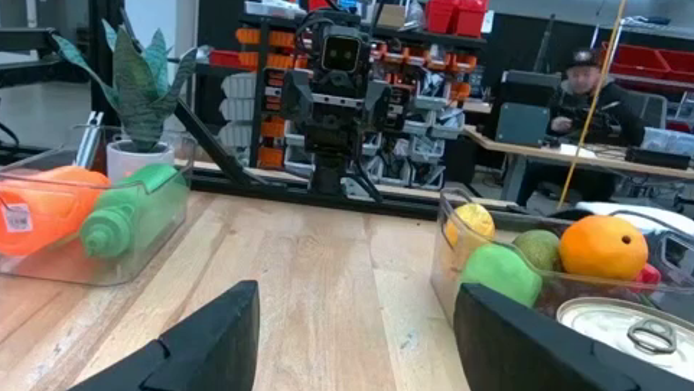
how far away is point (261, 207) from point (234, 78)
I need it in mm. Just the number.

2419

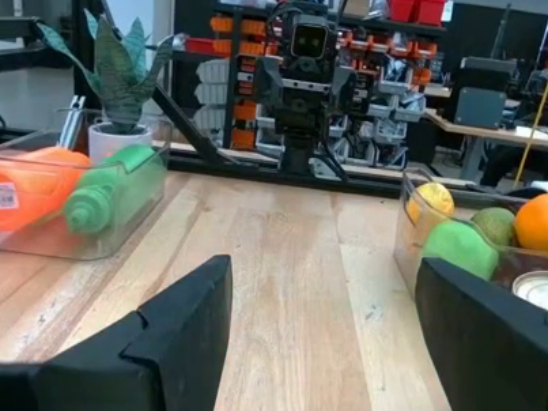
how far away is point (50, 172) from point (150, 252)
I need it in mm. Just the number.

129

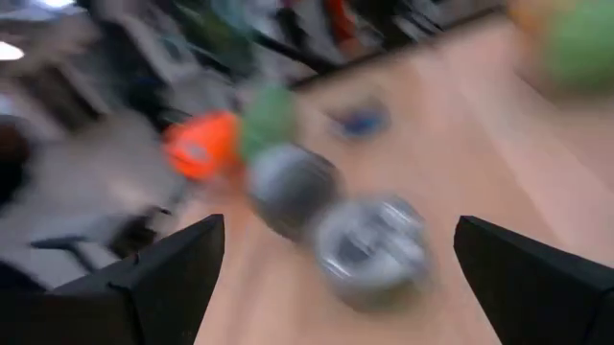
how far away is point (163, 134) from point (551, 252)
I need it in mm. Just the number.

880

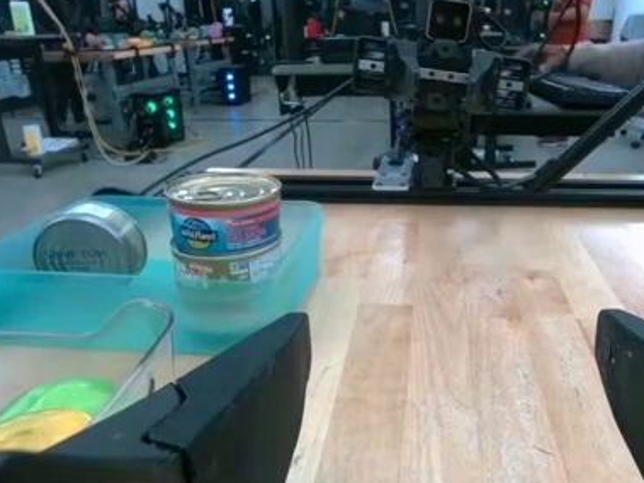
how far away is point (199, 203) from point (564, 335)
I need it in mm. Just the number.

303

